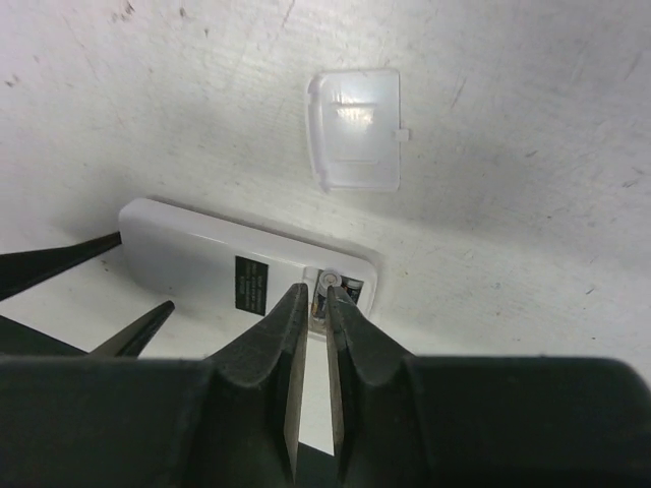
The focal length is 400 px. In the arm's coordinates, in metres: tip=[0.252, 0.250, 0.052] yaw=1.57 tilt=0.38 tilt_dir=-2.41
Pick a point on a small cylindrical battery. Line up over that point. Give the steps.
Small cylindrical battery: at (329, 279)
Spot straight below the gripper: (344, 225)
Gap right in the image ≈ -0.003 m
Gap up in the image ≈ -0.020 m
Image right, in the arm's axes = (cos(yaw), sin(yaw)) = (cos(1.57), sin(1.57)) = (0.001, 1.000)
Image up, in the arm's axes = (-sin(yaw), cos(yaw)) = (-1.000, 0.001)
Move = gap right × image right + gap up × image up = -0.003 × (0.001, 1.000) + (-0.020) × (-1.000, 0.001) = (0.020, -0.003) m
Target = tip + move = (0.252, 0.250) + (0.020, -0.003) = (0.272, 0.247) m
Distance to move = √(0.020² + (-0.003)²) = 0.02022 m
Lined up already (within 0.02 m)? 0.02022 ≥ 0.02, so no
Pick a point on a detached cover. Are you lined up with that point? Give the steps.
Detached cover: at (356, 134)
Spot straight below the gripper: (344, 225)
Gap right in the image ≈ 0.004 m
Gap up in the image ≈ 0.045 m
Image right, in the arm's axes = (cos(yaw), sin(yaw)) = (cos(1.57), sin(1.57)) = (0.001, 1.000)
Image up, in the arm's axes = (-sin(yaw), cos(yaw)) = (-1.000, 0.001)
Move = gap right × image right + gap up × image up = 0.004 × (0.001, 1.000) + 0.045 × (-1.000, 0.001) = (-0.045, 0.004) m
Target = tip + move = (0.252, 0.250) + (-0.045, 0.004) = (0.207, 0.254) m
Distance to move = √((-0.045)² + 0.004²) = 0.045 m
Lined up (within 0.02 m)? 0.045 ≥ 0.02, so no
